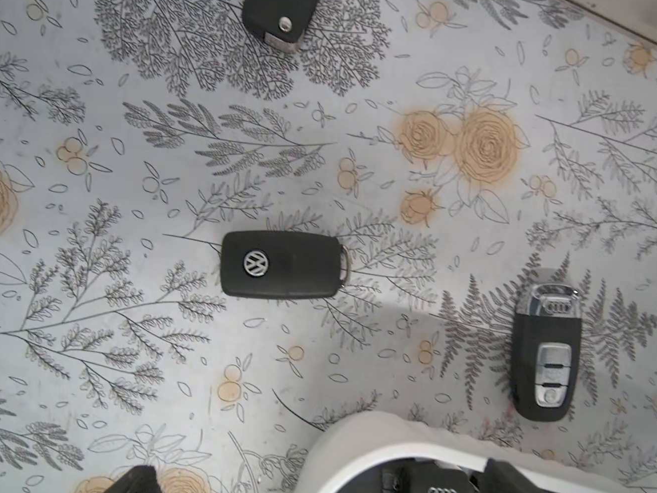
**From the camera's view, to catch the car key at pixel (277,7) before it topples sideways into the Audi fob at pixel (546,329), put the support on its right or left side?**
right

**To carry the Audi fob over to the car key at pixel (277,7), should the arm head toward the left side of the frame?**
yes

